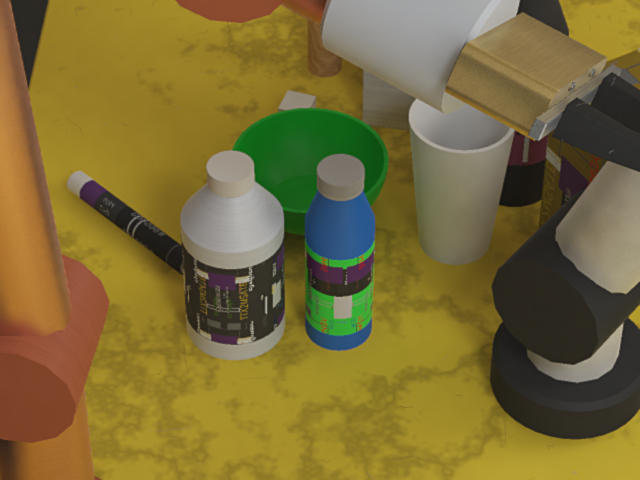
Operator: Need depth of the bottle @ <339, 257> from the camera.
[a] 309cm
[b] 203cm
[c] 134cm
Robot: [c] 134cm
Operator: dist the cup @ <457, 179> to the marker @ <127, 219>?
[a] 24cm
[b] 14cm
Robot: [a] 24cm
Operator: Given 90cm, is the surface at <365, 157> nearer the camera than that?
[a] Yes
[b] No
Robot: [b] No
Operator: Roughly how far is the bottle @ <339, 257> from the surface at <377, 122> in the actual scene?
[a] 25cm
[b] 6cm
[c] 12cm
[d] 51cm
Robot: [a] 25cm
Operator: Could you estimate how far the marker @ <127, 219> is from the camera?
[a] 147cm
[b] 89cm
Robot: [a] 147cm
